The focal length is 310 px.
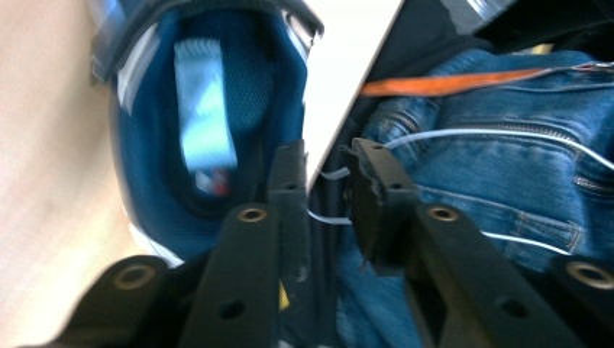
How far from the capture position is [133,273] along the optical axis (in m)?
0.062

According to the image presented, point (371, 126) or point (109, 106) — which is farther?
point (371, 126)

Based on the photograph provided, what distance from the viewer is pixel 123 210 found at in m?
0.178

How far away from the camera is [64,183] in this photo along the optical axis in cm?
16.7

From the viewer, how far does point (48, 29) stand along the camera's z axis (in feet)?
0.532

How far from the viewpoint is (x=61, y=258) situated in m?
0.168

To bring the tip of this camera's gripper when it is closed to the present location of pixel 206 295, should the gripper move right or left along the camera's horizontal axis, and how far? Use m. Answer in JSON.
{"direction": "left", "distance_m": 0.028}

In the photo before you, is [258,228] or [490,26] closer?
[258,228]

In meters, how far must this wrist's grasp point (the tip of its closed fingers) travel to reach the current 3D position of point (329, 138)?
0.118

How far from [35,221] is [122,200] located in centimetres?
4.1

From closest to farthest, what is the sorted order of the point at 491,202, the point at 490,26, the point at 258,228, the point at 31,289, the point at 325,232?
1. the point at 258,228
2. the point at 31,289
3. the point at 491,202
4. the point at 325,232
5. the point at 490,26

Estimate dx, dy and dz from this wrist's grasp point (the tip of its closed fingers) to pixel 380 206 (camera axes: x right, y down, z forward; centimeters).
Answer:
(0.9, 0.2, -3.1)

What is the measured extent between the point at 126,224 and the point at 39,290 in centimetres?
5.2

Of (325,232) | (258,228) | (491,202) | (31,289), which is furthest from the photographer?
(325,232)

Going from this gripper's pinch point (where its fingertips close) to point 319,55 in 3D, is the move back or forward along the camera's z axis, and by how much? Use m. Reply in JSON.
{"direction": "forward", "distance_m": 0.108}

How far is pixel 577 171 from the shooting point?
0.201m

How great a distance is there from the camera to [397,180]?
85 millimetres

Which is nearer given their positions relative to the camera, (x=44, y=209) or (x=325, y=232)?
(x=44, y=209)

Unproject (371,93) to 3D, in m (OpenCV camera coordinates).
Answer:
(0.062, -0.075, 0.293)

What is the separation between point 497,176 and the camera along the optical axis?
22.2 cm

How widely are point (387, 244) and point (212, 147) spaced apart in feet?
0.341

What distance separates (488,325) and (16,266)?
0.696 ft

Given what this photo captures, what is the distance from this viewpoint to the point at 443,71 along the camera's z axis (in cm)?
29.6

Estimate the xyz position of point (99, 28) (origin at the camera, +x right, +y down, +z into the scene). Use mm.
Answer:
(-113, -79, 170)

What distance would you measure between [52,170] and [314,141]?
0.153 m

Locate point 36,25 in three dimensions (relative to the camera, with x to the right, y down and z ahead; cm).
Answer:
(-13.8, -7.6, 16.0)

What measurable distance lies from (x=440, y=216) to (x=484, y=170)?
0.595 feet
